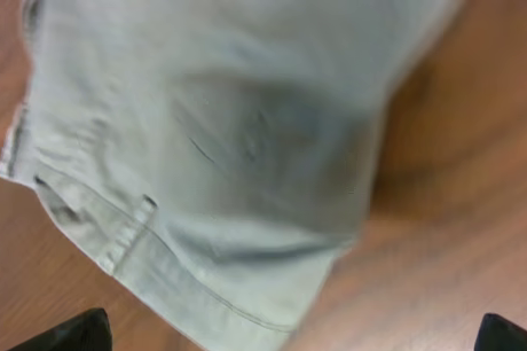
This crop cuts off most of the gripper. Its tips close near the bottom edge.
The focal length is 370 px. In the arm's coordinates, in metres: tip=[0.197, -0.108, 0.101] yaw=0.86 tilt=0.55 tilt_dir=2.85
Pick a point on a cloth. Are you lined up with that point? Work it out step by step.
Cloth: pixel (194, 145)
Going straight down, the gripper lands at: (343, 282)
Error right in the picture ≈ -0.074 m
Error up in the picture ≈ 0.072 m
Picture right, in the arm's axes = (cos(yaw), sin(yaw)) = (cos(0.86), sin(0.86)) = (0.652, 0.758)
Picture up, in the arm's axes = (-sin(yaw), cos(yaw)) = (-0.758, 0.652)
Move = error right × picture right + error up × picture up = -0.074 × (0.652, 0.758) + 0.072 × (-0.758, 0.652) = (-0.103, -0.009) m
Target = tip + move = (0.197, -0.108) + (-0.103, -0.009) = (0.094, -0.117) m
Length of the move = √((-0.103)² + (-0.009)²) = 0.103 m
Lined up (within 0.02 m)? 0.103 ≥ 0.02, so no
